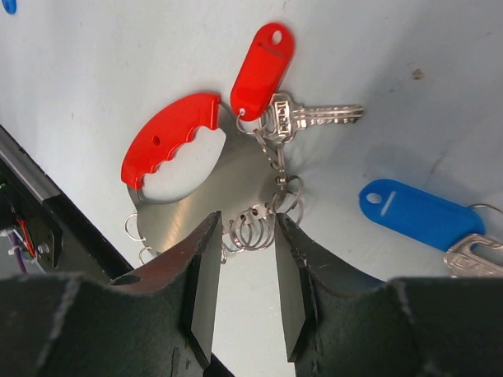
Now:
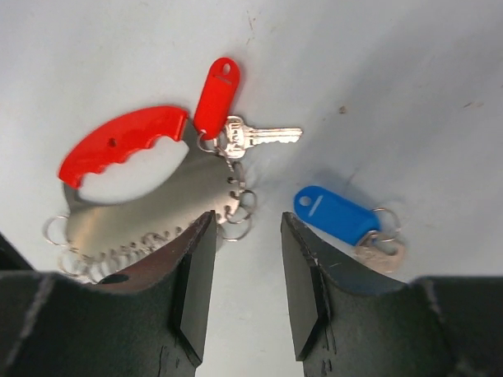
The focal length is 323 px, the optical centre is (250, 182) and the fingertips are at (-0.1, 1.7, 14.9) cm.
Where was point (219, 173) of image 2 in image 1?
[259, 162]
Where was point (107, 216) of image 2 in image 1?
[167, 214]
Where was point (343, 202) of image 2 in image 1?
[425, 198]
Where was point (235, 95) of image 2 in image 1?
[287, 67]
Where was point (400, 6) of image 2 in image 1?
out of view
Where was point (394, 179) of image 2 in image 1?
[500, 164]
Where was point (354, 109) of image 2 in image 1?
[432, 73]
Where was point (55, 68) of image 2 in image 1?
[104, 73]
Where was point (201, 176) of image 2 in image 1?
[242, 167]
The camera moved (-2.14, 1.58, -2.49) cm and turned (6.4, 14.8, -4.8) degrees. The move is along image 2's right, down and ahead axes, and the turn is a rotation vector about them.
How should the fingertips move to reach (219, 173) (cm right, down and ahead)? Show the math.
Match in image 1: (259, 162)
Lens distortion: small
Without the rotation = (259, 162) rotated by (-6.4, -14.8, 4.8) degrees = (174, 195)
Disparity in x = 174 − 219 = -45 px
Pixels from centre = 174 − 250 = -76 px
Depth = (focal length × move right − pixels from centre × move ahead) / disparity = (323 × (-2.14) − (-76) × (-2.49)) / (-45) = (-691.22 − 189.24) / (-45) = -880.46 / (-45) = 19.6 cm
Right of the camera = (x − centre x) × depth / focal length = (219 − 250) × 19.6 / 323 = -1.9 cm
Down from the camera = (y − centre y) × depth / focal length = (173 − 182) × 19.6 / 323 = -0.5 cm
From the fingertips = (right, down, depth) − fingertips = (-1.9, -0.5, 19.6) − (-0.1, 1.7, 14.9) = (-1.8, -2.2, 4.7) cm
Between the fingers? no
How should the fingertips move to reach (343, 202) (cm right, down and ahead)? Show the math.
Match in image 1: (425, 198)
Lens distortion: small
Without the rotation = (425, 198) rotated by (-6.4, -14.8, 4.8) degrees = (327, 242)
Disparity in y = 242 − 202 = 40 px
Pixels from centre = 242 − 182 = 60 px
Depth = (focal length × move down − pixels from centre × move ahead) / disparity = (323 × 1.58 − 60 × (-2.49)) / 40 = (510.34 − (-149.4)) / 40 = 659.74 / 40 = 16.5 cm
Right of the camera = (x − centre x) × depth / focal length = (343 − 250) × 16.5 / 323 = 4.8 cm
Down from the camera = (y − centre y) × depth / focal length = (202 − 182) × 16.5 / 323 = 1.0 cm
From the fingertips = (right, down, depth) − fingertips = (4.8, 1.0, 16.5) − (-0.1, 1.7, 14.9) = (4.9, -0.7, 1.6) cm
Between the fingers? maybe
